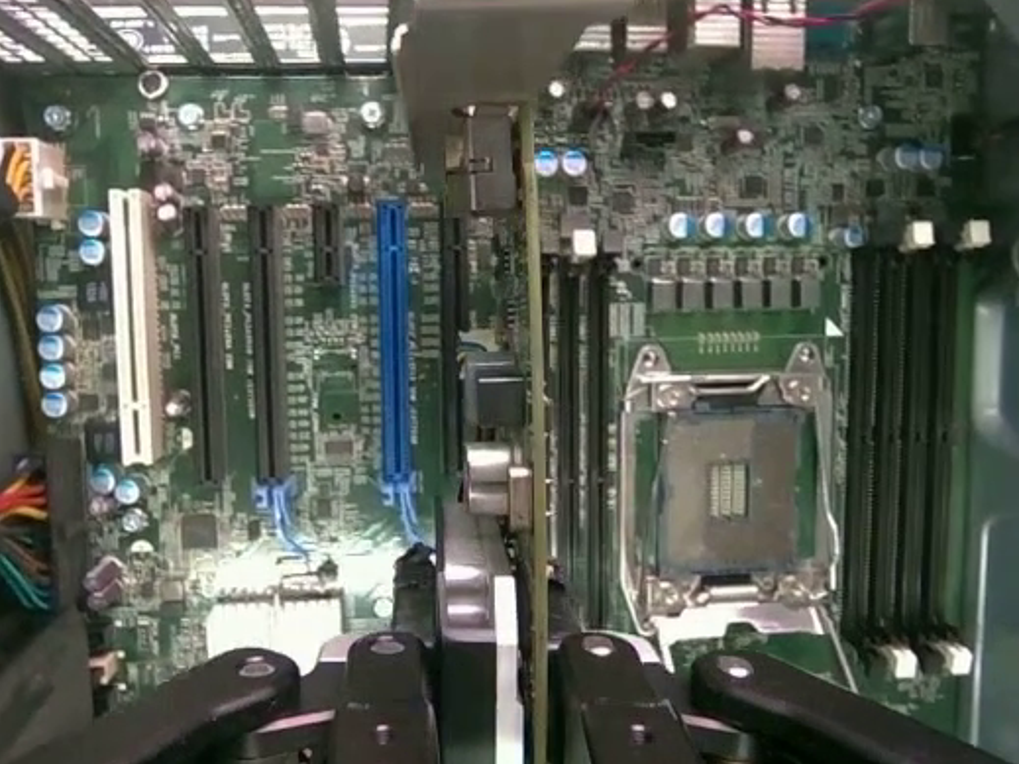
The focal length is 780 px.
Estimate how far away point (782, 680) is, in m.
0.096
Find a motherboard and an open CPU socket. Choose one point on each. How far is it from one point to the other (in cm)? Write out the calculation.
Motherboard: pixel (322, 395), depth ≈ 25.8 cm
Open CPU socket: pixel (727, 482), depth ≈ 27.0 cm
Difference across the image ≈ 14.3 cm
Depth difference = 27.0 - 25.8 = 1.2 cm
Total distance = √(difference across the image² + depth difference²) = √(14.3² + 1.2²) = 14.4 cm
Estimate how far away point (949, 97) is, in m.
0.266
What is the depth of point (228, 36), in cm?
21.6
